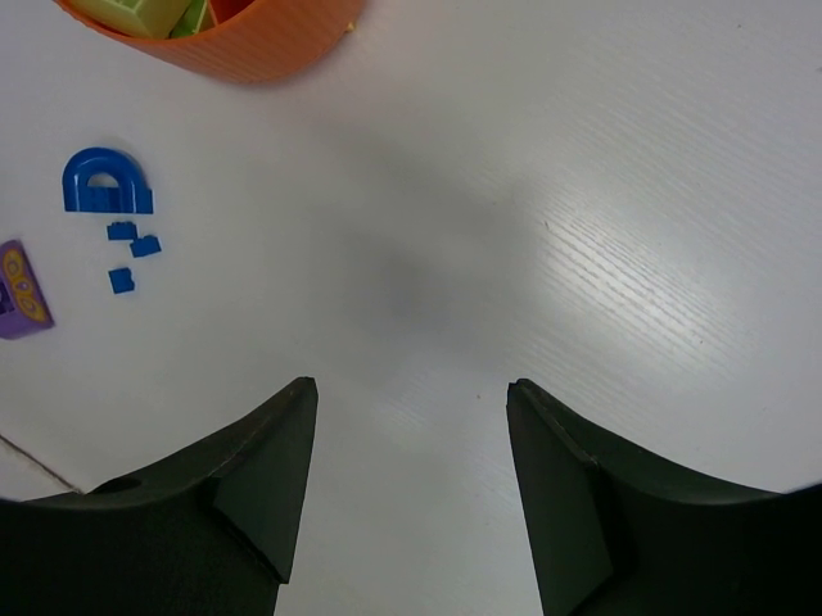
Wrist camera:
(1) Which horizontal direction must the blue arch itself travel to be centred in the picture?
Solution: right
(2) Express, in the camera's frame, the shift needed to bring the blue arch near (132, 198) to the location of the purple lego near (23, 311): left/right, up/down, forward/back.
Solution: left by 83 mm; down by 70 mm; forward by 18 mm
